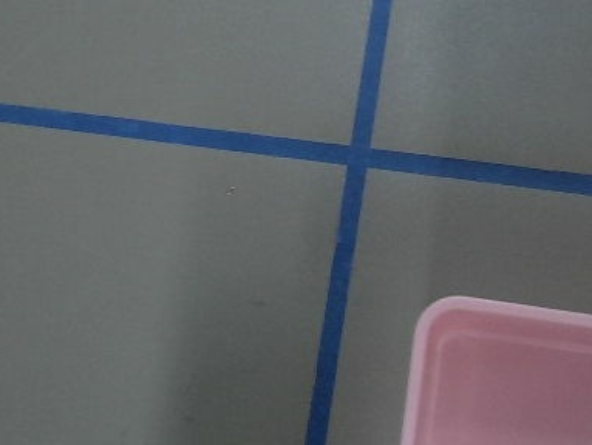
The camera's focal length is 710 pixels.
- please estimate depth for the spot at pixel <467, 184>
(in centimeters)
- In camera coordinates, the spot at pixel <467, 184> has a depth of 34.4 centimeters.
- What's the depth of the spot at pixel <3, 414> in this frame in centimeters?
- The distance between the camera and the spot at pixel <3, 414> comes out to 36.7 centimeters.
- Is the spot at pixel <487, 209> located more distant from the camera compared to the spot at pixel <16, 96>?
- no
